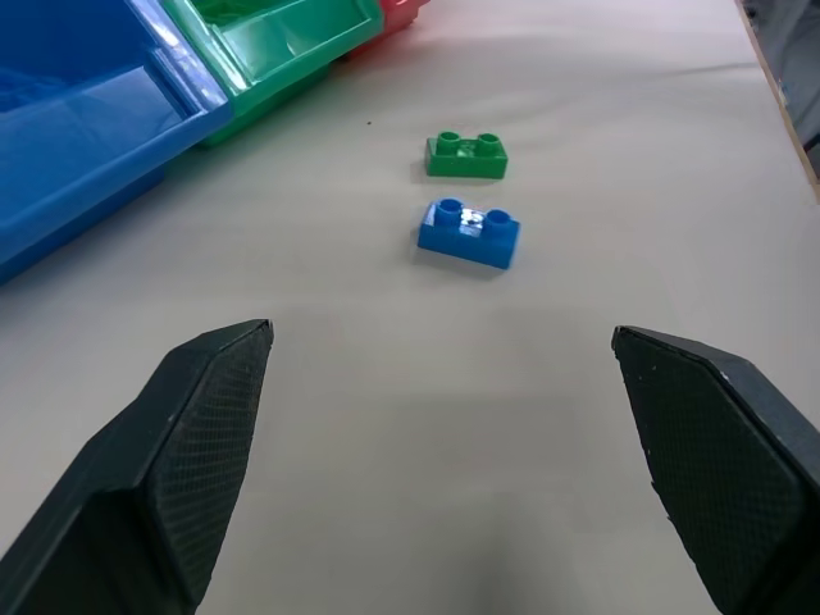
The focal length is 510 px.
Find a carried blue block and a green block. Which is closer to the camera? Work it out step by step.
Carried blue block: at (106, 92), depth ≈ 14.3 cm
Green block: at (454, 156), depth ≈ 20.5 cm
Compare the depths: 14.3 < 20.5
Closer to the camera: carried blue block
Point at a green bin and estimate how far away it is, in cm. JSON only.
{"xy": [265, 48], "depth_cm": 19.3}
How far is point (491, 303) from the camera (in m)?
0.159
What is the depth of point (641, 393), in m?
0.090
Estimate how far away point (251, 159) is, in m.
0.211
